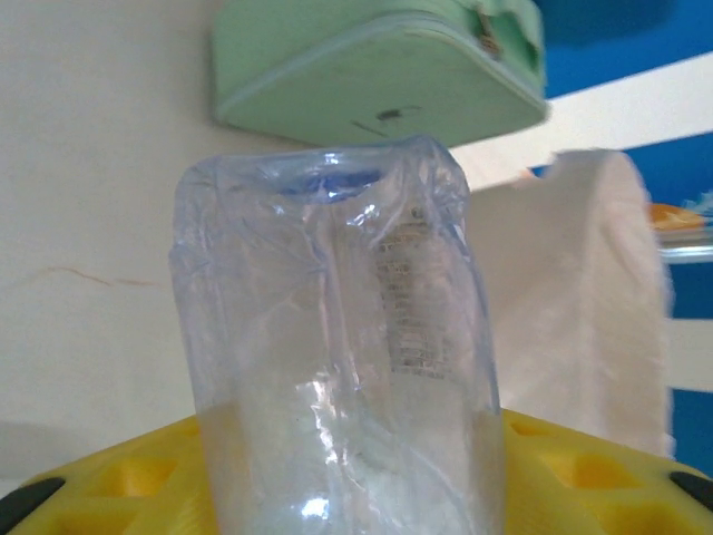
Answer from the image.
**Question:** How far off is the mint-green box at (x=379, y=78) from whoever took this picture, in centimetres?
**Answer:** 30.8 centimetres

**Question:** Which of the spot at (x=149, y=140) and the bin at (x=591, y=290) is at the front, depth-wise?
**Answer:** The bin at (x=591, y=290)

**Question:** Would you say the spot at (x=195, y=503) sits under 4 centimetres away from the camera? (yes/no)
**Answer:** No

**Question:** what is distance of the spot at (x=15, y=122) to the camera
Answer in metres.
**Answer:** 0.280 metres

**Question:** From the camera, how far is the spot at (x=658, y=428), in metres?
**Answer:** 0.350 metres

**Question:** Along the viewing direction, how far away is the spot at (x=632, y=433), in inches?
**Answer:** 14.0 inches

